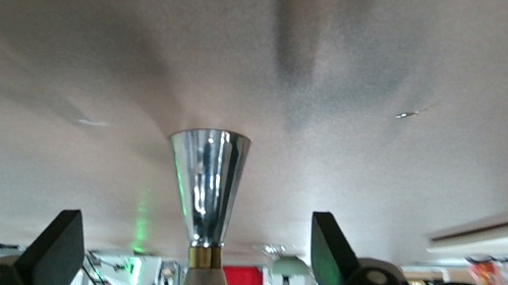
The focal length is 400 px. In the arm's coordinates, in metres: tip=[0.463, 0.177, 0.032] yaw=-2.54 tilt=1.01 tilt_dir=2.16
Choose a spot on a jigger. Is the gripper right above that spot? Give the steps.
Jigger: at (209, 155)
Where the gripper would land: (198, 189)
Error right in the picture ≈ 0.005 m
Error up in the picture ≈ 0.005 m
Picture right, in the arm's axes = (cos(yaw), sin(yaw)) = (cos(-2.54), sin(-2.54)) = (-0.824, -0.566)
Picture up, in the arm's axes = (-sin(yaw), cos(yaw)) = (0.566, -0.824)
Move = error right × picture right + error up × picture up = 0.005 × (-0.824, -0.566) + 0.005 × (0.566, -0.824) = (-0.001, -0.007) m
Target = tip + move = (0.463, 0.177) + (-0.001, -0.007) = (0.462, 0.170) m
Distance to move = √((-0.001)² + (-0.007)²) = 0.007 m
Lined up (within 0.02 m)? 0.007 < 0.02, so yes
